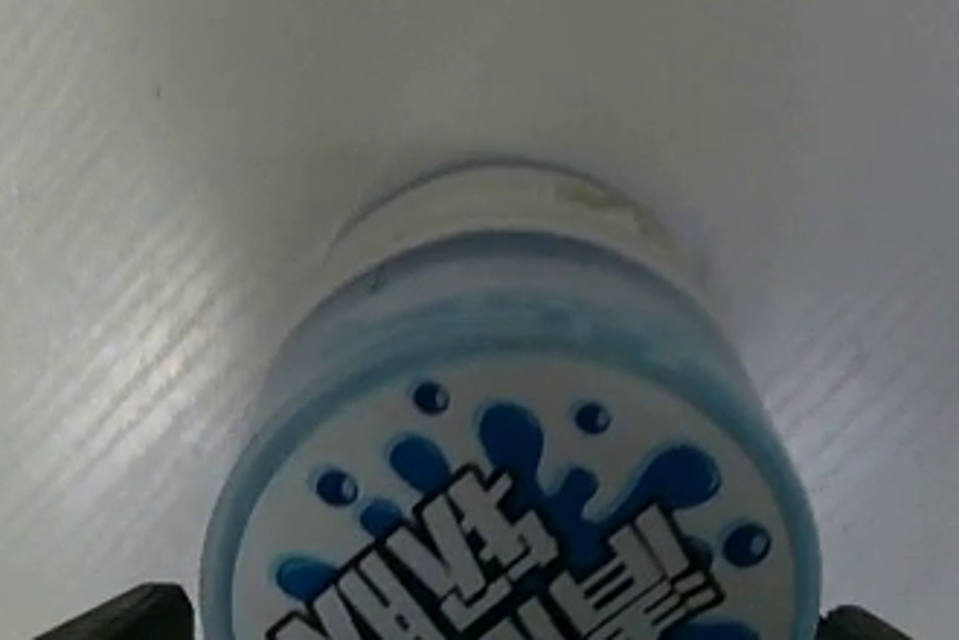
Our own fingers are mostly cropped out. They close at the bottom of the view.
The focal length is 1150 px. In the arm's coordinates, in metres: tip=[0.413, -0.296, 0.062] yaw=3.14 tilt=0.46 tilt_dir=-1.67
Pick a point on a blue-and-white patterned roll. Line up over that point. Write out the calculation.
Blue-and-white patterned roll: pixel (512, 626)
Where the gripper would land: (494, 618)
Gap right in the picture ≈ 0.002 m
Gap up in the picture ≈ 0.016 m
Picture right, in the arm's axes = (cos(yaw), sin(yaw)) = (cos(3.14), sin(3.14)) = (-1.000, 0.002)
Picture up, in the arm's axes = (-sin(yaw), cos(yaw)) = (-0.002, -1.000)
Move = gap right · picture right + gap up · picture up = 0.002 · (-1.000, 0.002) + 0.016 · (-0.002, -1.000) = (-0.002, -0.016) m
New position = tip + move = (0.413, -0.296) + (-0.002, -0.016) = (0.411, -0.312) m
Distance to move = √((-0.002)² + (-0.016)²) = 0.016 m
Lined up before the move (within 0.02 m)? 0.016 < 0.02, so yes
